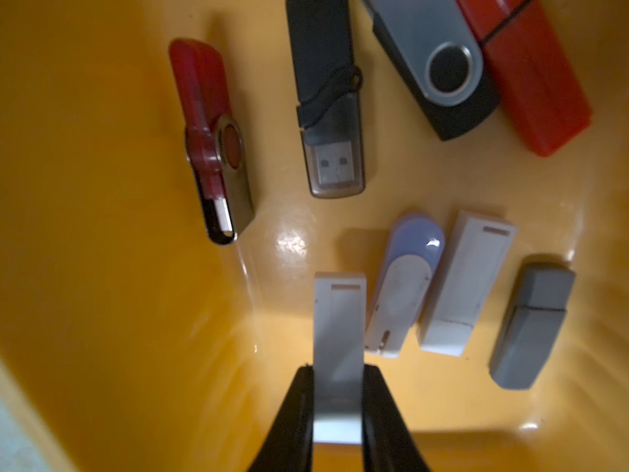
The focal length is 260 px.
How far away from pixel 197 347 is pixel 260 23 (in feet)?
0.319

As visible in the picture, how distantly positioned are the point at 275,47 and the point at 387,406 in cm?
10.2

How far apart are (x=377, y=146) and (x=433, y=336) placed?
7.3 cm

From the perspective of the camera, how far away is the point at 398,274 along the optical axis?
95 mm

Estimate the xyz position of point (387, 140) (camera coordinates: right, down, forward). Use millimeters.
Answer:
(25, -30, 86)

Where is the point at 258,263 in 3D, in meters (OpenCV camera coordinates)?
(-0.022, 0.010, 0.107)

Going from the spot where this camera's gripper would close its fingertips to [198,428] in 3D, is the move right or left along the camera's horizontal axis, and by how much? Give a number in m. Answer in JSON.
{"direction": "left", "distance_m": 0.044}

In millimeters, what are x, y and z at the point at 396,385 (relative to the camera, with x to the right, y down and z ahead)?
(39, 66, 124)

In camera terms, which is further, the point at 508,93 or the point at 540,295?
the point at 540,295

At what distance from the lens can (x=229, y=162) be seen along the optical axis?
0.268 ft

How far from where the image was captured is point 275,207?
0.098 metres

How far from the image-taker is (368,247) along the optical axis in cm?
10.1

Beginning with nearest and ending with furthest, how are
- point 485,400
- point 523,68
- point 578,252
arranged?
point 523,68
point 578,252
point 485,400

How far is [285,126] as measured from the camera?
0.288ft

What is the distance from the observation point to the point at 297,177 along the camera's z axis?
0.093 metres

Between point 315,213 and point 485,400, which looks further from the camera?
point 485,400

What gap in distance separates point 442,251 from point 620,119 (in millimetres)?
64

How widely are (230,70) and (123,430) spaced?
0.096 m

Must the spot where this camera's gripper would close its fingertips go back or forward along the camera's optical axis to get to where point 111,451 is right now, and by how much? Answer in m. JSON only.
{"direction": "back", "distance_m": 0.031}

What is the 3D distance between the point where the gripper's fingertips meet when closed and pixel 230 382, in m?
0.042

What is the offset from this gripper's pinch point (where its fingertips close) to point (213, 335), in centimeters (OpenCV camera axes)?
(-4.2, -1.5, 0.3)

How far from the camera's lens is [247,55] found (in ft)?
0.268

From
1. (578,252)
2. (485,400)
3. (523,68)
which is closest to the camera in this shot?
(523,68)

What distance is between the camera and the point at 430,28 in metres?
0.066

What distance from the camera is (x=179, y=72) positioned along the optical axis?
0.069 meters

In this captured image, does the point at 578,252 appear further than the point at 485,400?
No

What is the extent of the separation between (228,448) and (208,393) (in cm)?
2.8
